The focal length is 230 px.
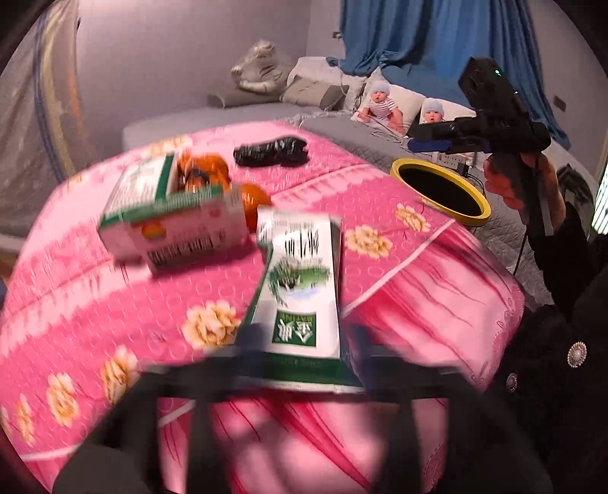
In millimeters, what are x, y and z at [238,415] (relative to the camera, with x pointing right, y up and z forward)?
(-42, -107, 115)

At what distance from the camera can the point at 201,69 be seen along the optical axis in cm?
138.2

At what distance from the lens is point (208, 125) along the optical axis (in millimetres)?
1062

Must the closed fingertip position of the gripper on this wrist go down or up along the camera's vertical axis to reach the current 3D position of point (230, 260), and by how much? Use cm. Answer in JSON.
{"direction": "up", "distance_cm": 2.2}

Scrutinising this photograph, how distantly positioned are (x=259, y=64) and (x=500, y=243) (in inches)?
82.52

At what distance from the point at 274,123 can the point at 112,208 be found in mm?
502

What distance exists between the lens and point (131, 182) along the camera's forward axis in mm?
217

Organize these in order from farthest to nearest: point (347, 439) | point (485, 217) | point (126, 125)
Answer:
point (126, 125) → point (485, 217) → point (347, 439)

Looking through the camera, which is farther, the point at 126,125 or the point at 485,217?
the point at 126,125

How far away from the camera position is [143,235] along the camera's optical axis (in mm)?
170

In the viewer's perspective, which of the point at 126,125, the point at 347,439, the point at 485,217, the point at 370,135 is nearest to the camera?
the point at 347,439

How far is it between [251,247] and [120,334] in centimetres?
15.3

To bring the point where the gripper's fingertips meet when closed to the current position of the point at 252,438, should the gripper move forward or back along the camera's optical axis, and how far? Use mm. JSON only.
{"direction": "back", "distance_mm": 25}

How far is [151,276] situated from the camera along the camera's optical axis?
0.629ft

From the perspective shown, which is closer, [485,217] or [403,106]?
[485,217]

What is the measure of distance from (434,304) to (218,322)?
0.185 meters

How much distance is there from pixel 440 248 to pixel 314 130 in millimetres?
1154

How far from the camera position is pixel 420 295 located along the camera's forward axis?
0.629ft

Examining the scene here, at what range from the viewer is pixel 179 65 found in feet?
4.026

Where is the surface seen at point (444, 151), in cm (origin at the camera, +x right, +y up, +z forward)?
(18.3, 12.6, 24.7)

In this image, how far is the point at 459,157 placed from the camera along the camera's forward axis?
0.863 metres

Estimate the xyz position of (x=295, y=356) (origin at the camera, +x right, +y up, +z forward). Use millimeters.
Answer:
(-5, -61, 120)

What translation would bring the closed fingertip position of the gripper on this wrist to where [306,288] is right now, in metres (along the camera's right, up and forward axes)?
(0.002, 0.007, 0.026)

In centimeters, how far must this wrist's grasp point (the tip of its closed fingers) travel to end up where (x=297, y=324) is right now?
1.3

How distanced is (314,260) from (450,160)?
3.435ft

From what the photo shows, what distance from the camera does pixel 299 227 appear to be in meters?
0.201

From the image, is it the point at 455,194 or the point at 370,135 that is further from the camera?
the point at 370,135
